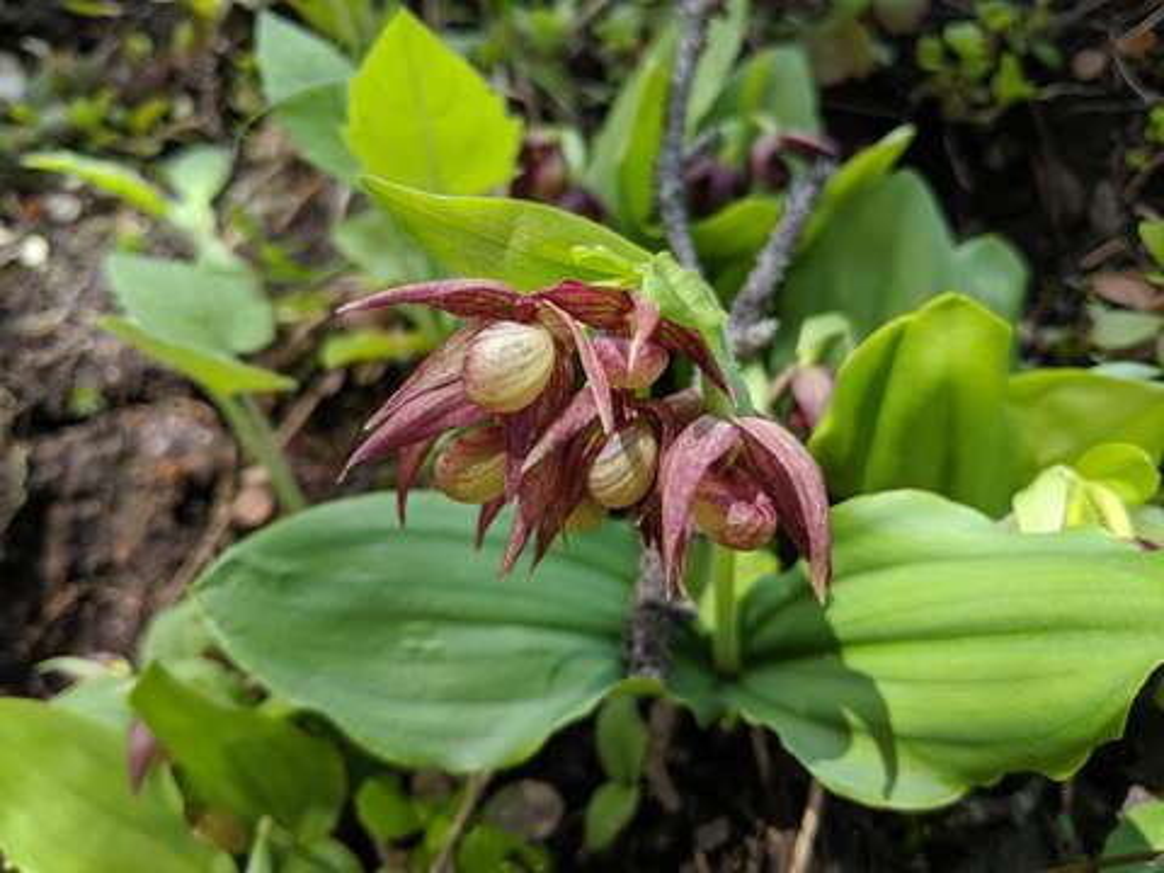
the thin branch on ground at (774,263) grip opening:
0.005 m
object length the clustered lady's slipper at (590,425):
0.058 m
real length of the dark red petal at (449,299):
0.020 m
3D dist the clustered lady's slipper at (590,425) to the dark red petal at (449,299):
0.020 m
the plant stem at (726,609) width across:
0.003 m
